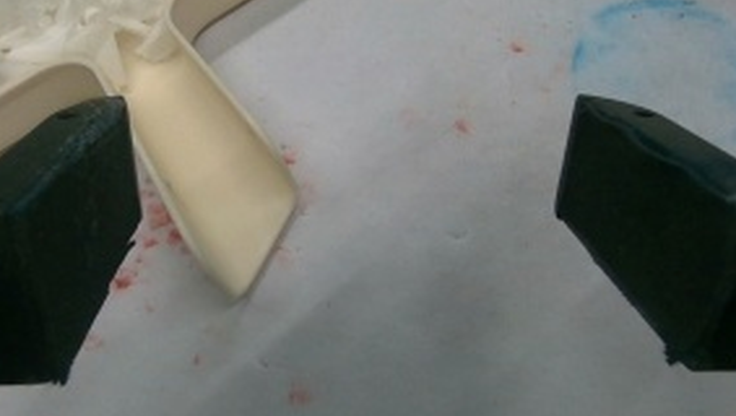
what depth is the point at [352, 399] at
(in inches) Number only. 4.7
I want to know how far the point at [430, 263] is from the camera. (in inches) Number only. 5.1
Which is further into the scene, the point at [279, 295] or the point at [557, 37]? point at [557, 37]
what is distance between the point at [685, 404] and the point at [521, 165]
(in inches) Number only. 2.3
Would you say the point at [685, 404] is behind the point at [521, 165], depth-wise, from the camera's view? No.
